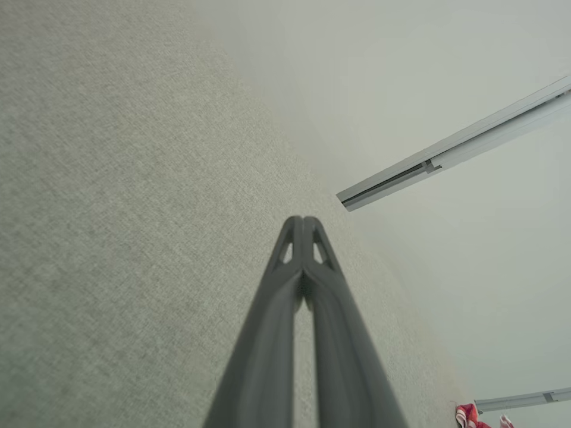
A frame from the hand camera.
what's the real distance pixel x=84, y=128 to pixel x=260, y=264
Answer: 14.5 cm.
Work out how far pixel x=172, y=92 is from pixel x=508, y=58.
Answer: 61.9 cm.
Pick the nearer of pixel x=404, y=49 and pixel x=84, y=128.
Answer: Pixel x=84, y=128.
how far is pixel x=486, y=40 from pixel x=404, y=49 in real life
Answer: 15.2 cm.
